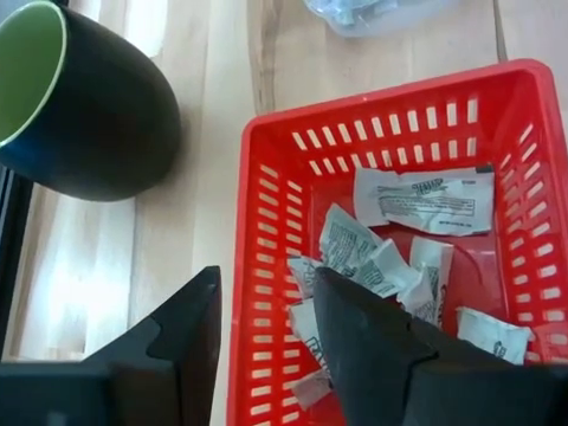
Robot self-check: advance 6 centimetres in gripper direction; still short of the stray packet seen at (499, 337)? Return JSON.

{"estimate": false}

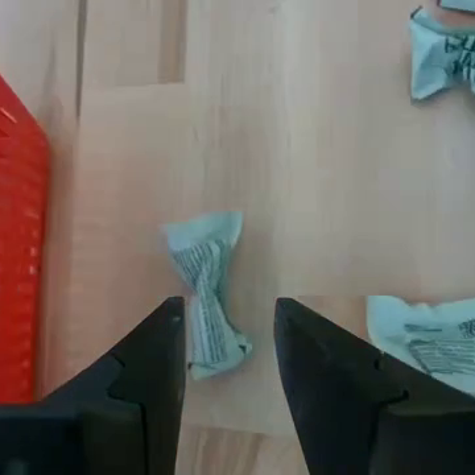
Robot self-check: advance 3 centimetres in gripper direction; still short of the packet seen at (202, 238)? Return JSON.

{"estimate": true}

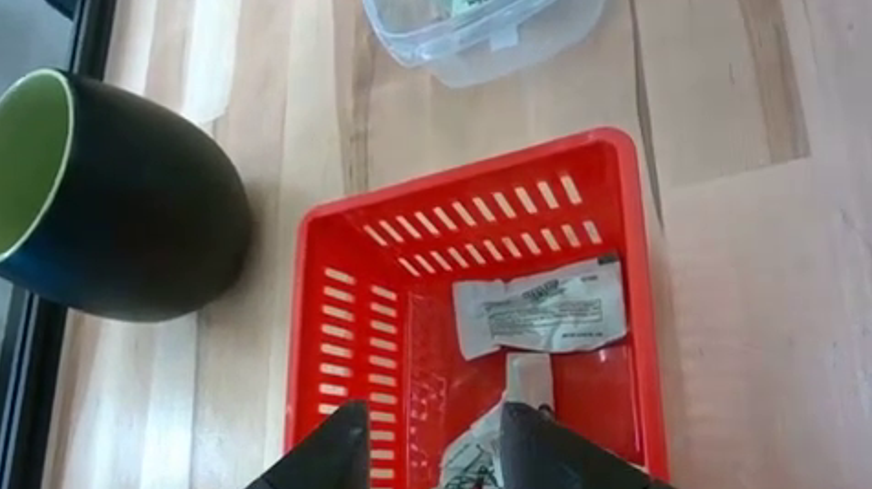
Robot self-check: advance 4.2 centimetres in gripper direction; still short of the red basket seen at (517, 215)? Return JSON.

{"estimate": true}

